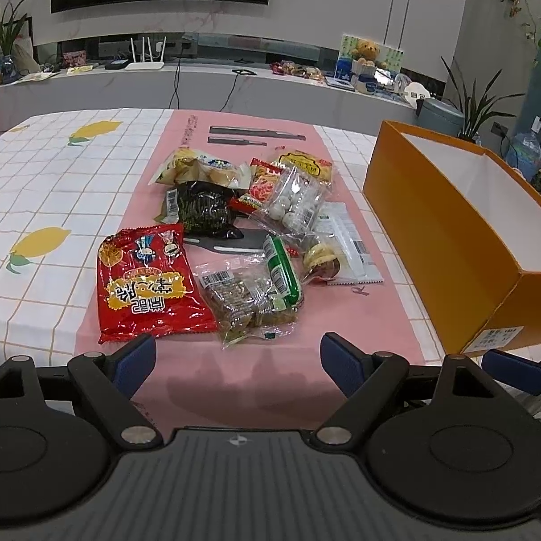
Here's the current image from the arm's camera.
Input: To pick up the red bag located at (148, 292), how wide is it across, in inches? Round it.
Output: 3 in
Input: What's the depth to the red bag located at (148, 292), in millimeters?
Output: Maybe 252 mm.
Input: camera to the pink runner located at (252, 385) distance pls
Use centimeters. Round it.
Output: Estimated at 23 cm.
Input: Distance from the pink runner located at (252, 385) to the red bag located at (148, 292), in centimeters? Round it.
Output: 11 cm
